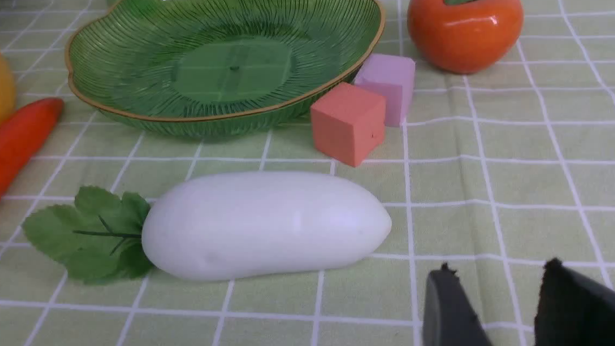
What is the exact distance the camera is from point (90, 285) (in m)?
0.271

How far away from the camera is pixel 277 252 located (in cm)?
23.4

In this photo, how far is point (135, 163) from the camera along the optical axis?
345 millimetres

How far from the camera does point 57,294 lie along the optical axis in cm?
26.8

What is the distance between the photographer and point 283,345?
0.764 feet

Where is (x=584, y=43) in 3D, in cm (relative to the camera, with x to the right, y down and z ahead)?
(22.6, -10.6, 40.6)

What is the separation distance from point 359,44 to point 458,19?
0.083 meters

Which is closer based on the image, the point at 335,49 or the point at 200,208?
the point at 200,208

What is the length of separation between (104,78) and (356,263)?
10.34 inches

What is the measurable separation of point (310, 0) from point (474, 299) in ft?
1.059

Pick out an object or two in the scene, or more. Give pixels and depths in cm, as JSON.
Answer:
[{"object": "radish", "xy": [269, 224], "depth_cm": 23.3}]

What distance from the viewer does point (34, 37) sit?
0.512 m

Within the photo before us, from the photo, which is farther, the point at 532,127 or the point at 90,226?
the point at 532,127

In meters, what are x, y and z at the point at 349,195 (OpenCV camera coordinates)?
(0.021, 0.011, 0.247)

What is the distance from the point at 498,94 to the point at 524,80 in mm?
28

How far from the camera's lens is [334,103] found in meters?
0.316

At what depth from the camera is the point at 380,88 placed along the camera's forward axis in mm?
331

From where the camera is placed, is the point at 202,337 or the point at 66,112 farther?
the point at 66,112
